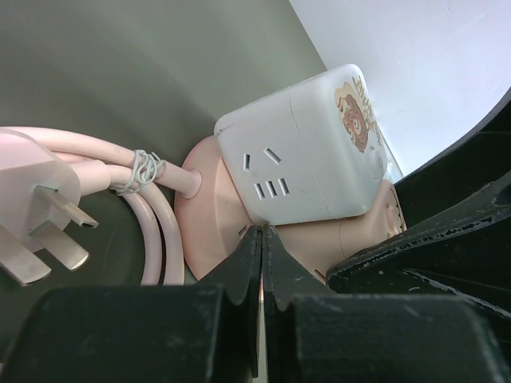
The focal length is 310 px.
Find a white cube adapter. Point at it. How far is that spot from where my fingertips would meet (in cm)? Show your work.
Where the fingertips would meet: at (261, 232), depth ~ 14.9 cm
White cube adapter: at (302, 149), depth ~ 11.8 cm
Ahead = object depth - fingertip depth = 11.8 - 14.9 = -3.1 cm
Right of the fingertips ~ 1.5 cm
Down from the fingertips ~ -3.5 cm
Straight-line distance = sqrt(ahead**2 + right**2 + down**2) = sqrt((-3.1)**2 + 1.5**2 + (-3.5)**2) = 4.9 cm
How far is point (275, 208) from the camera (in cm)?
13.6
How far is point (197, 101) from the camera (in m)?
0.18
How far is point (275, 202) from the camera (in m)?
0.13
